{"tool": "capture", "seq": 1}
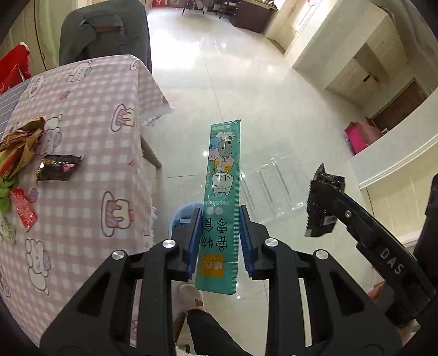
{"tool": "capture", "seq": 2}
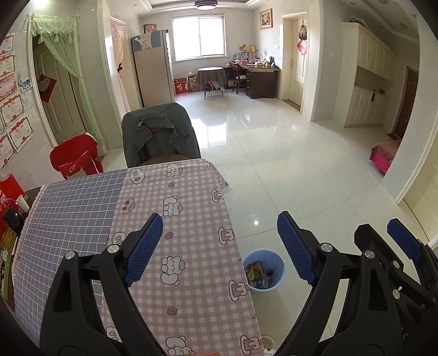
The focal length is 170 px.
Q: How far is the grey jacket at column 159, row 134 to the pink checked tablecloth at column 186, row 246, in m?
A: 0.96 m
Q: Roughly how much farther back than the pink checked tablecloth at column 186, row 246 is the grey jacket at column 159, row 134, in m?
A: 0.77 m
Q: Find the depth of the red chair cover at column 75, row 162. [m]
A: 0.84 m
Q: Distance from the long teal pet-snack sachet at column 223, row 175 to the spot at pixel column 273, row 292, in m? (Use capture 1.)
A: 0.09 m
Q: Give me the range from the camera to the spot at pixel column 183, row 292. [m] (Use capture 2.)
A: 0.30 m
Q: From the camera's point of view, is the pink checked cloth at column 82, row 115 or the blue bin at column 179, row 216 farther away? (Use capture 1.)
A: The blue bin
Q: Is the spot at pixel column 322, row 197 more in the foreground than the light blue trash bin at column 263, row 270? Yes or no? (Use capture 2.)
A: No
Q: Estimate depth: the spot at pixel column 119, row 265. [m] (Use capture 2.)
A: 0.06 m
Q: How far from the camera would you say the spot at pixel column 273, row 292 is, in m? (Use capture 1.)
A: 0.05 m
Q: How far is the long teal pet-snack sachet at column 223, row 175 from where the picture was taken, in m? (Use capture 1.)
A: 0.13 m
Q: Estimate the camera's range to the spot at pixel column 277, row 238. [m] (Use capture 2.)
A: 1.11 m
